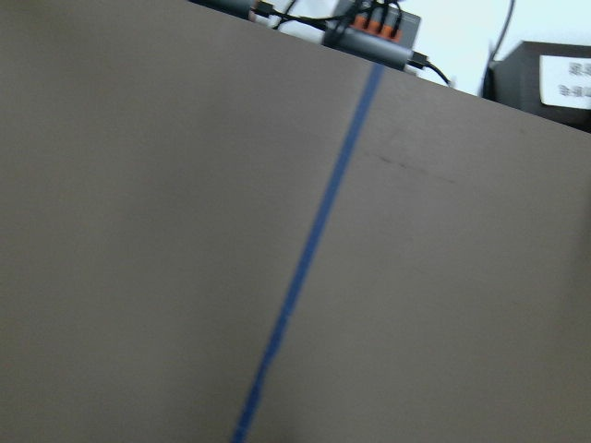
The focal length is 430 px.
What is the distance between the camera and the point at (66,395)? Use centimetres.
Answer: 33.4 centimetres.
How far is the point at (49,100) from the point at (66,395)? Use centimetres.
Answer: 24.1 centimetres.
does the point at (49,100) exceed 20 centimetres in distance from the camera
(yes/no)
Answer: Yes.
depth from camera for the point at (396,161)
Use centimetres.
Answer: 36.0 centimetres.
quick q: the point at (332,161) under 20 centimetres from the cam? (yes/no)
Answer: No.
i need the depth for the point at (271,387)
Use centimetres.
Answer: 33.9 centimetres.
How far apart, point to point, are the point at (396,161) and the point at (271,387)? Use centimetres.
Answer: 21.1 centimetres.
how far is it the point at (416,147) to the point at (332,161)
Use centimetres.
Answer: 7.2 centimetres.
